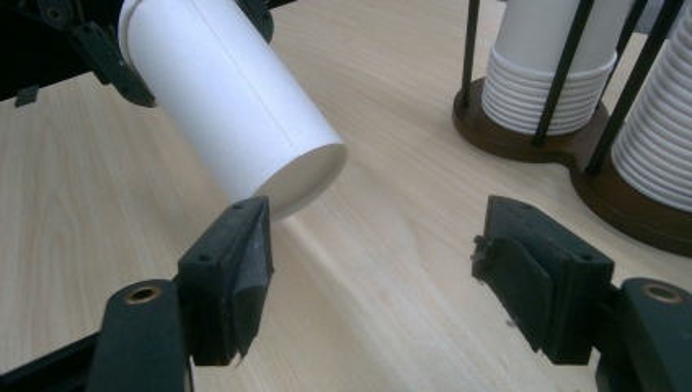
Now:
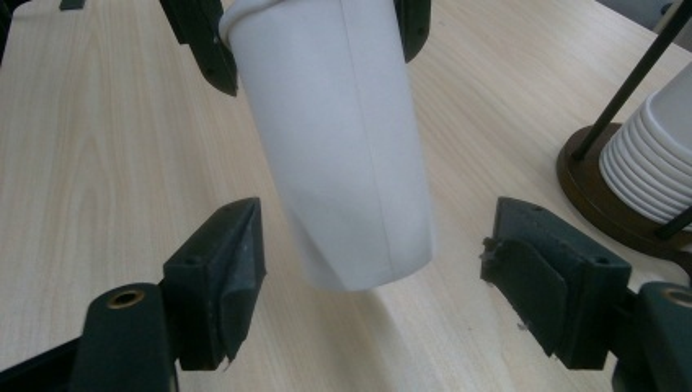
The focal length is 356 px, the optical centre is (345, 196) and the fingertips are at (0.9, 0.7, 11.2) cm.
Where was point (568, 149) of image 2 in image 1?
[456, 102]
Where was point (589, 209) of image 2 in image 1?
[481, 141]
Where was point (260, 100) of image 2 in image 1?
[164, 92]
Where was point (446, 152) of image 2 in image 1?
[359, 131]
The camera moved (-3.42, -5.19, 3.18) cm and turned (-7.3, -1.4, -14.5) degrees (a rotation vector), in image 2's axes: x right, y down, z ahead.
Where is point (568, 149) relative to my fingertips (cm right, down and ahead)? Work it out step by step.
In image 1: (456, 102)
Lens distortion: small
Without the rotation = (456, 102) rotated by (7.3, 1.4, 14.5) degrees = (497, 85)
Shift in x = 497 - 568 = -71 px
Pixels from centre = 497 - 345 = 152 px
Depth = (focal length × move right - pixels from centre × move ahead) / shift = (356 × (-3.42) - 152 × 3.18) / (-71) = (-1217.52 - 483.36) / (-71) = -1700.88 / (-71) = 24.0 cm
Right of the camera = (x - centre x) × depth / focal length = (568 - 345) × 24.0 / 356 = 15.0 cm
Down from the camera = (y - centre y) × depth / focal length = (149 - 196) × 24.0 / 356 = -3.2 cm
Offset = (right, down, depth) - fingertips = (15.0, -3.2, 24.0) - (0.9, 0.7, 11.2) = (14.1, -3.9, 12.8) cm
Would closing now pinch that exact spot? no
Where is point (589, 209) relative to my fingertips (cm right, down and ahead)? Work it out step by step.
In image 1: (481, 141)
Lens distortion: small
Without the rotation = (481, 141) rotated by (7.3, 1.4, 14.5) degrees = (510, 132)
Shift in x = 510 - 589 = -79 px
Pixels from centre = 510 - 345 = 165 px
Depth = (focal length × move right - pixels from centre × move ahead) / shift = (356 × (-3.42) - 165 × 3.18) / (-79) = (-1217.52 - 524.7) / (-79) = -1742.22 / (-79) = 22.1 cm
Right of the camera ≈ 15.4 cm
Down from the camera ≈ 0.9 cm
Offset = (right, down, depth) - fingertips = (15.4, 0.9, 22.1) - (0.9, 0.7, 11.2) = (14.5, 0.2, 10.9) cm
Would closing now pinch that exact spot? no
